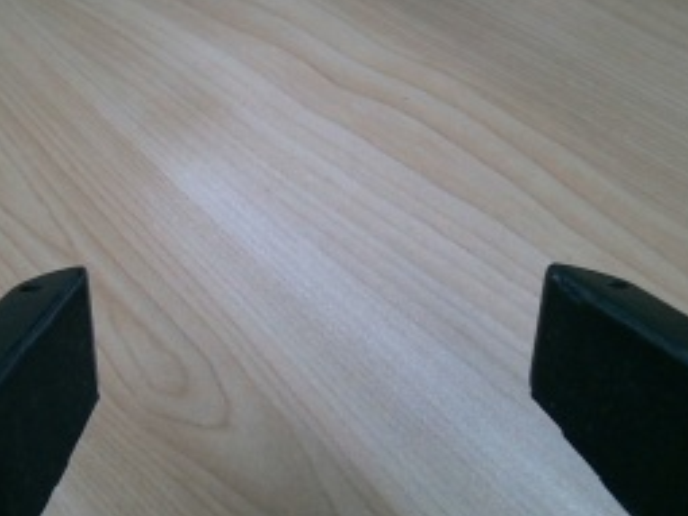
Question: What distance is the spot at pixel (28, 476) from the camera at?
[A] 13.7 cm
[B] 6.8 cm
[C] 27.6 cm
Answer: B

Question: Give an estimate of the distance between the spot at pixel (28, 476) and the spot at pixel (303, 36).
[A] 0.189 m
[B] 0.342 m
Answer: A

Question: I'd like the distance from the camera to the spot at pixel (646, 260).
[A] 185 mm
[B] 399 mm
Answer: A

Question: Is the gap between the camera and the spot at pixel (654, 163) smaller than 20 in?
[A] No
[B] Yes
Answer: B

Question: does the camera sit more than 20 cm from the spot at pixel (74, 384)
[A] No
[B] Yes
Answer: A

